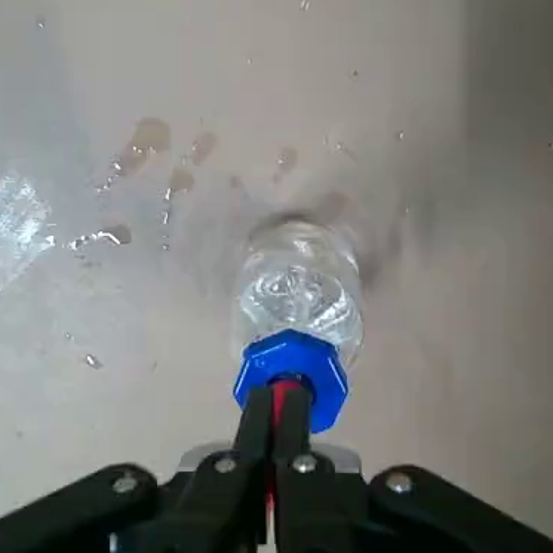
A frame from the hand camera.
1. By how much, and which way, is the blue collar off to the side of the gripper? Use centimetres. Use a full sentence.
Relative to the jaws, the side-to-side position of the blue collar is 0.2 centimetres to the right.
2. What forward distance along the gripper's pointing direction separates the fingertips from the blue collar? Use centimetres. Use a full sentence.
The blue collar lies ahead of the gripper tips, along the gripper axis, by 2.0 centimetres.
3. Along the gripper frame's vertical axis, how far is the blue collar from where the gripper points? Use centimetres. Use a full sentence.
In the tool frame, the up-or-down offset from the tool line to the blue collar is 0.5 centimetres up.
